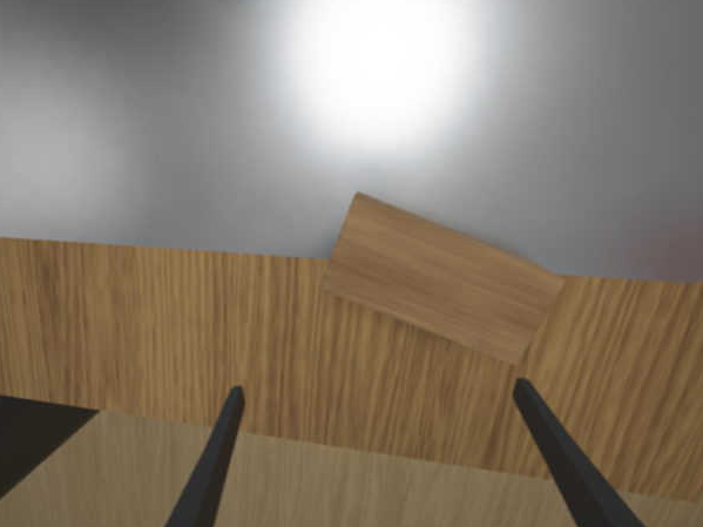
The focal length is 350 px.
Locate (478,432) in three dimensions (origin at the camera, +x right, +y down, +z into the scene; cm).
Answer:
(7.2, 9.6, 20.0)

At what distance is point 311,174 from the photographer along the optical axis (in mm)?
167

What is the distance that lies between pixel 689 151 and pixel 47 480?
171.6cm

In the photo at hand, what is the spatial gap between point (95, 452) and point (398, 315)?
140.2cm

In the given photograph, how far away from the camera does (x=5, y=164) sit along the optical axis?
176 millimetres

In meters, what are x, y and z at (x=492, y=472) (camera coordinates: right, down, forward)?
(0.415, 0.614, 1.035)

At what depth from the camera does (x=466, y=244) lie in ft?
0.46

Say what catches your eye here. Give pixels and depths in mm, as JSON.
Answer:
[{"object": "block", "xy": [439, 279], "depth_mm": 144}]

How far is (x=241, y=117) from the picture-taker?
16.2 cm

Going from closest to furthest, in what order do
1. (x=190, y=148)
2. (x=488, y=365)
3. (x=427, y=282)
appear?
(x=427, y=282) → (x=190, y=148) → (x=488, y=365)

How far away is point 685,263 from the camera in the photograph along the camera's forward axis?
167 millimetres

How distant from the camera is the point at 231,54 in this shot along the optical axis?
0.510ft

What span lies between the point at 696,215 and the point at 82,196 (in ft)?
0.98

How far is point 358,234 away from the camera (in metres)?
0.14

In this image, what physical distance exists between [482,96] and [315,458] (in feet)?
3.74

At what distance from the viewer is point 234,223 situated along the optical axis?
0.18 metres

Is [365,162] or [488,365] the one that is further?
[488,365]

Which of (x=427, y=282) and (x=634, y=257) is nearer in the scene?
(x=427, y=282)
